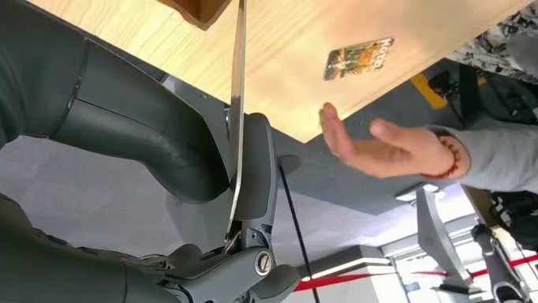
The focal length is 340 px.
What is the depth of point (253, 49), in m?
0.402
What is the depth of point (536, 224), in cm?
139.5
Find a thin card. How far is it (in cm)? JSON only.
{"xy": [356, 59], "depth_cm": 45.4}
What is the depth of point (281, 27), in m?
0.382
